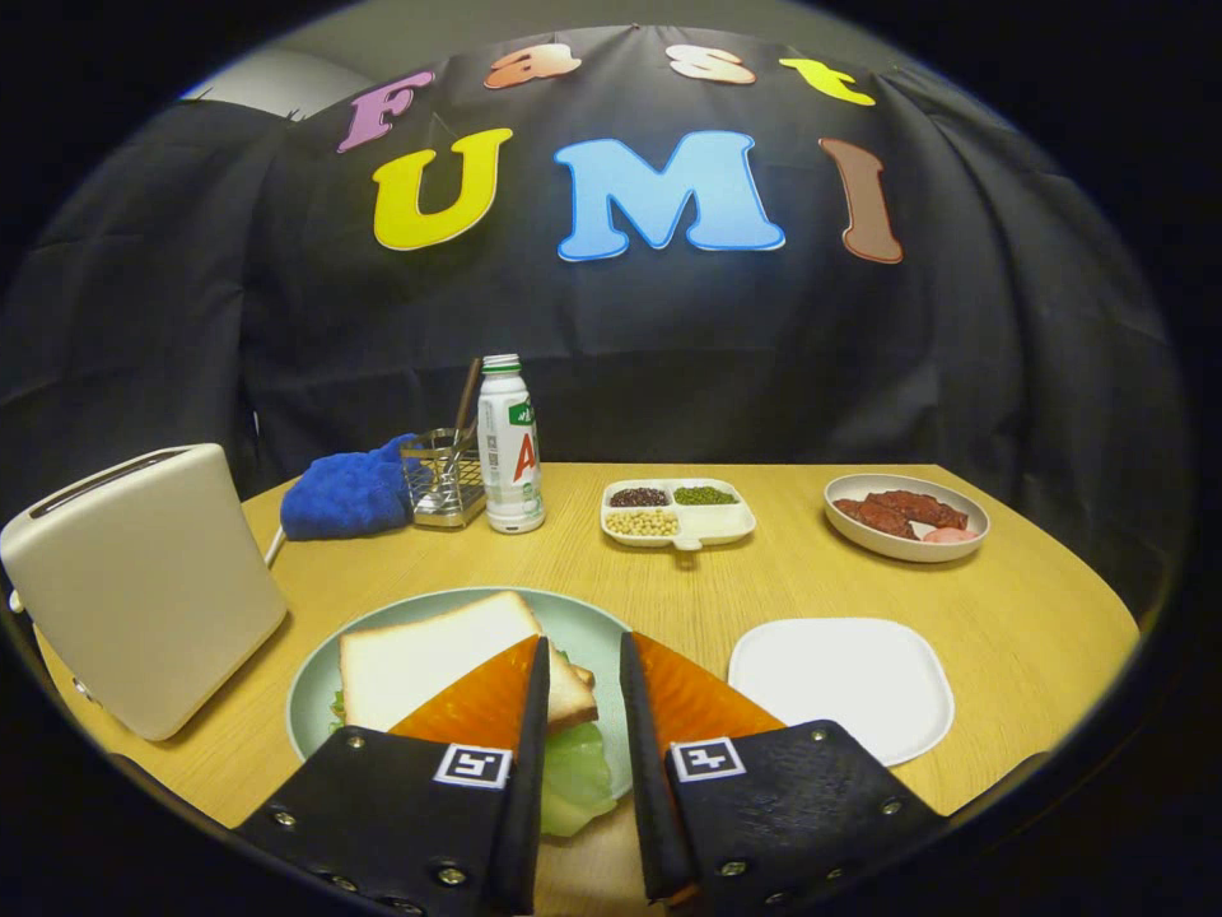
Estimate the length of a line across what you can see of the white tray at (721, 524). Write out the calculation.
Physical size ≈ 17.7 cm
Opposite edges: (600, 514), (752, 514)
Size in the image = 752 - 600 = 152 px
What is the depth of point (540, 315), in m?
0.653
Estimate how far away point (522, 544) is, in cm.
44.7
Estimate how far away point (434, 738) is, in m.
0.076
